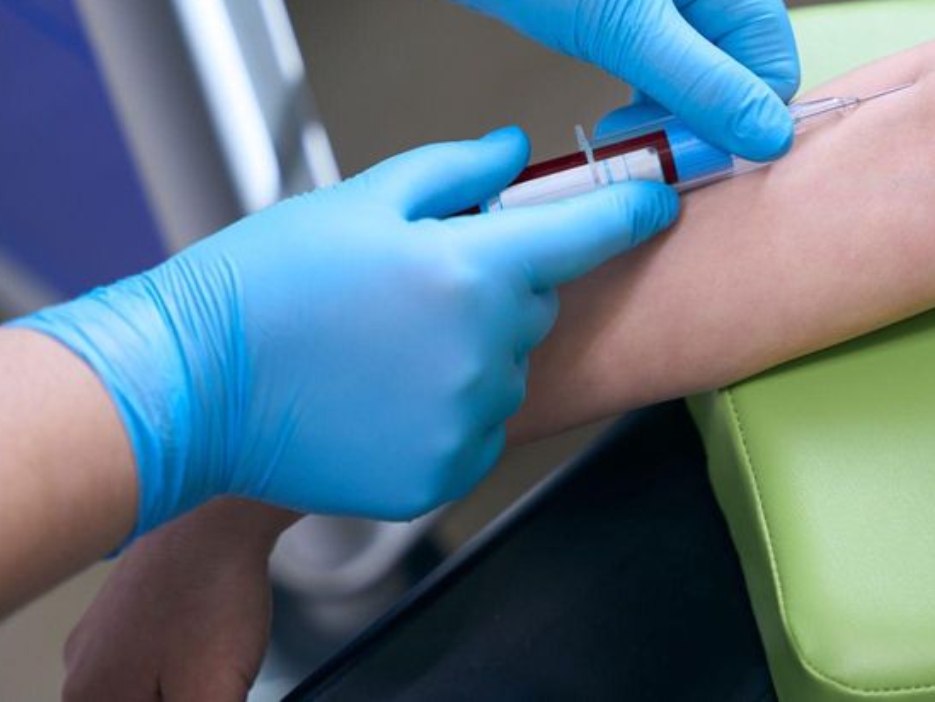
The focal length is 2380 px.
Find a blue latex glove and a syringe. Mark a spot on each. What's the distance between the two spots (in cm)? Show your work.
Blue latex glove: pixel (348, 333), depth ≈ 61.7 cm
Syringe: pixel (654, 157), depth ≈ 66.5 cm
Gap across the image ≈ 9.1 cm
Depth gap = 66.5 - 61.7 = 4.8 cm
Total distance = √(gap across the image² + depth gap²) = √(9.1² + 4.8²) = 10.3 cm
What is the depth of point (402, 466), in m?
0.62
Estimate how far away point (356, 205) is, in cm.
62.4
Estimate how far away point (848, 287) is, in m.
0.63
